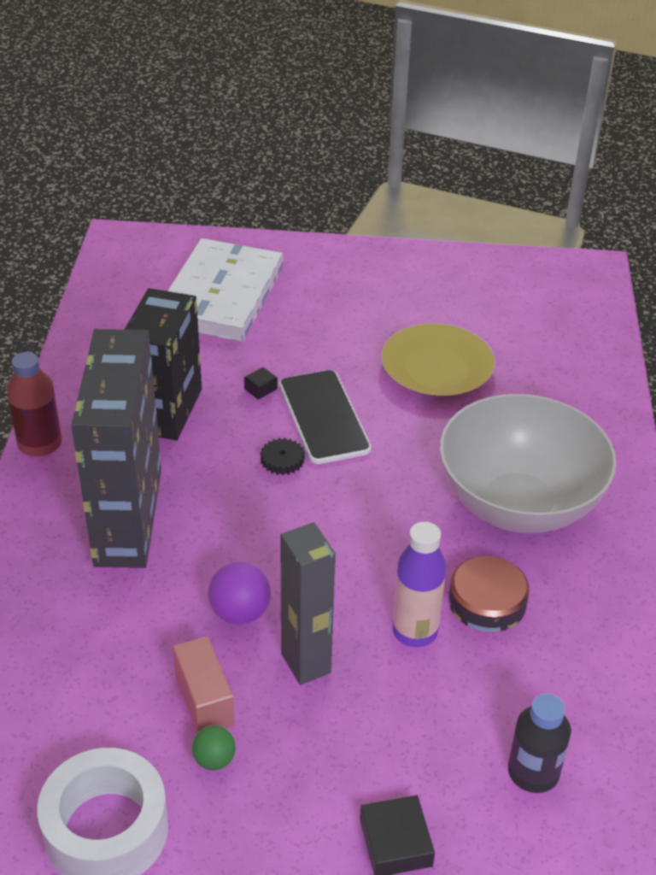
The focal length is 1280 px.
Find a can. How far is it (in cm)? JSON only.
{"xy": [489, 594], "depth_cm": 136.6}
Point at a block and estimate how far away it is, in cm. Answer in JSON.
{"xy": [203, 684], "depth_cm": 125.4}
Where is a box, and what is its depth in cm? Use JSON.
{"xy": [396, 836], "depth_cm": 116.5}
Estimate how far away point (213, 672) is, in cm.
126.4
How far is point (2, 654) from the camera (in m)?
1.338
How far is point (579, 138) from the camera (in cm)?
246.4
